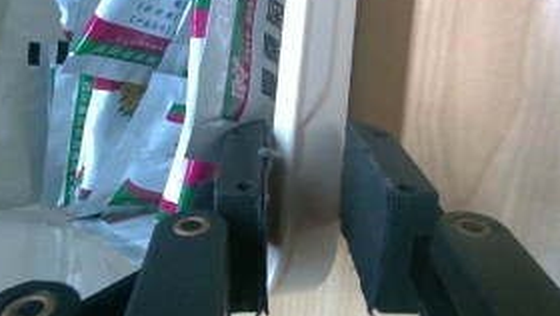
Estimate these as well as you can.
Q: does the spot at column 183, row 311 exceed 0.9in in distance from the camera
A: yes
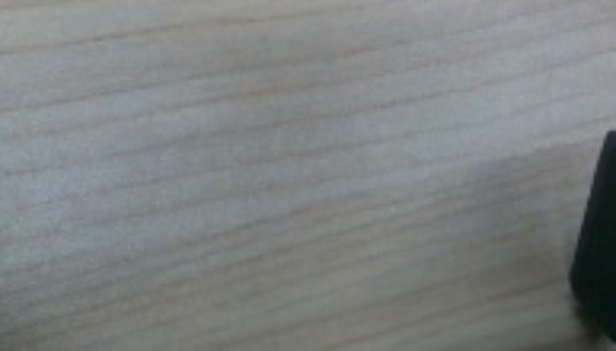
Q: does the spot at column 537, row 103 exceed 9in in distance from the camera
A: no
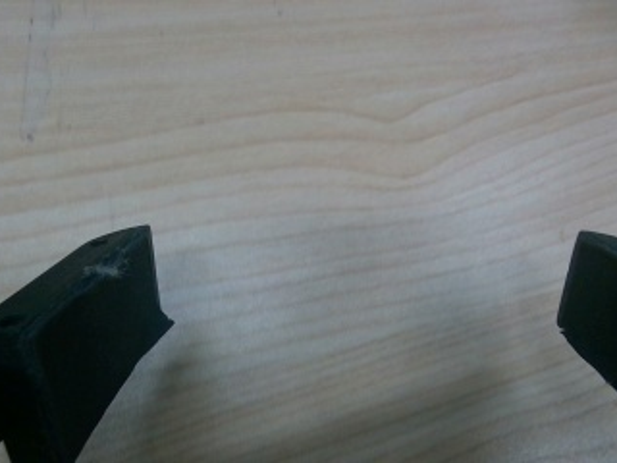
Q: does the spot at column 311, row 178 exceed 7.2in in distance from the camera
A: no
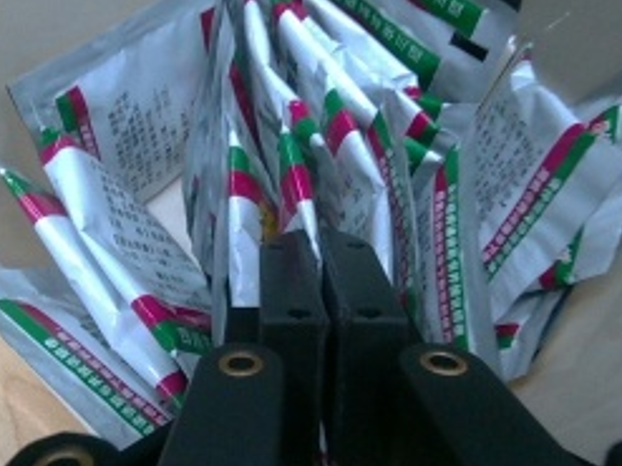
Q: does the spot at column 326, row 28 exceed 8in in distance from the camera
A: no
